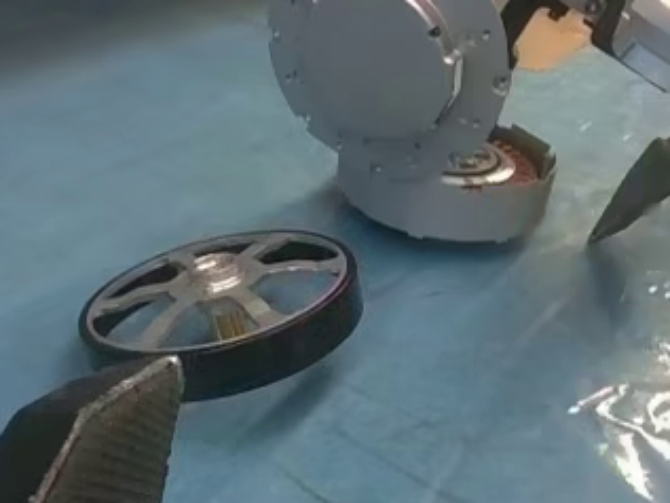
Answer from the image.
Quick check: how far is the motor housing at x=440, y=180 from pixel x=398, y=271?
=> Best guess: 3.9 cm.
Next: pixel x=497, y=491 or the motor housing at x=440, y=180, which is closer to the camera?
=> Pixel x=497, y=491, by the look of it.
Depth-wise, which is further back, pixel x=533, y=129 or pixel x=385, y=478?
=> Pixel x=533, y=129, by depth.
